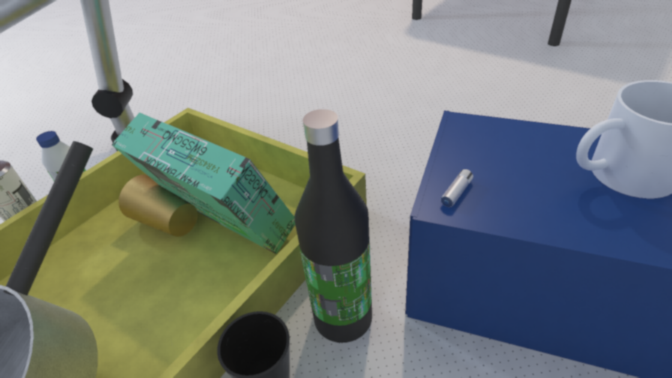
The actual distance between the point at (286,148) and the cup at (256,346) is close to 13 inches.
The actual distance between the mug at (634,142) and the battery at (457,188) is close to 7 inches.
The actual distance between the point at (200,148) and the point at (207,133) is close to 12 inches.
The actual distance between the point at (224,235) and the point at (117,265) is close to 6 inches.
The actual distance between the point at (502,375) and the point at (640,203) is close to 9 inches.
